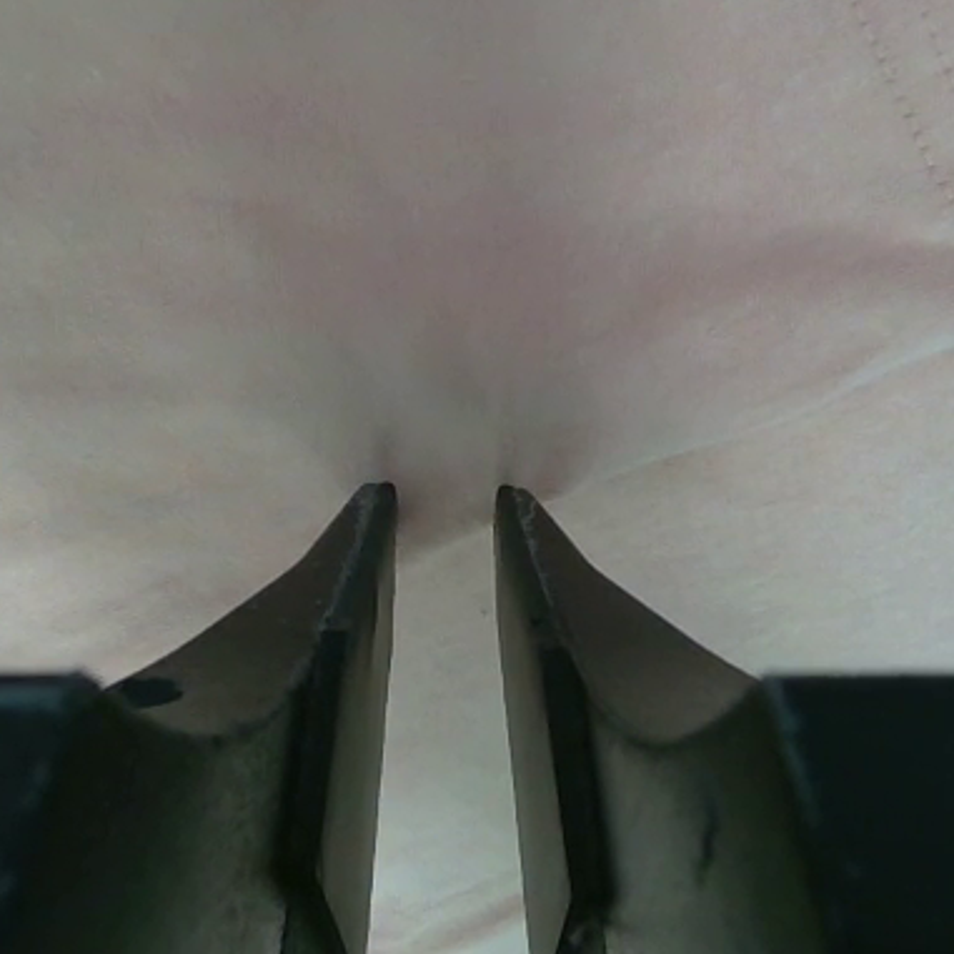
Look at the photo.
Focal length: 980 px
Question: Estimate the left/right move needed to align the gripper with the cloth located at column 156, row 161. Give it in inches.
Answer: Best guess: 1.5 inches left.

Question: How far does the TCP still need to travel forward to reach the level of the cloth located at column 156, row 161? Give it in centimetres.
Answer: Close to 2.5 centimetres.

